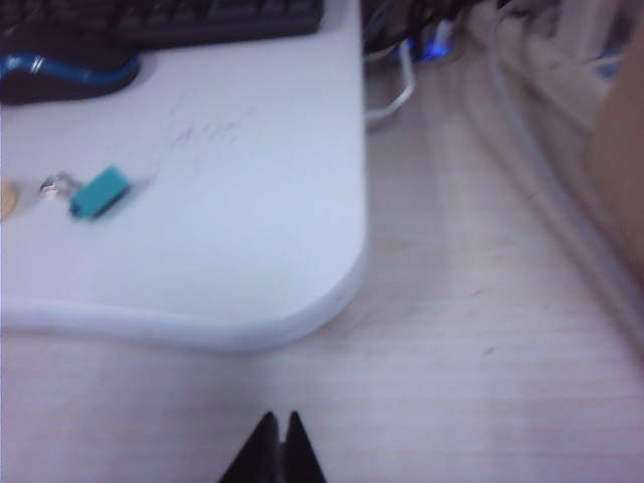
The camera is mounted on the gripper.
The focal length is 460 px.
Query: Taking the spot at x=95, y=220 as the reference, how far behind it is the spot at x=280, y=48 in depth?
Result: Around 106 mm.
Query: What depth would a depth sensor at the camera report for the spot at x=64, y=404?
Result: Around 213 mm.
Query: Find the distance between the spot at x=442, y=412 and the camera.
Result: Around 196 mm.
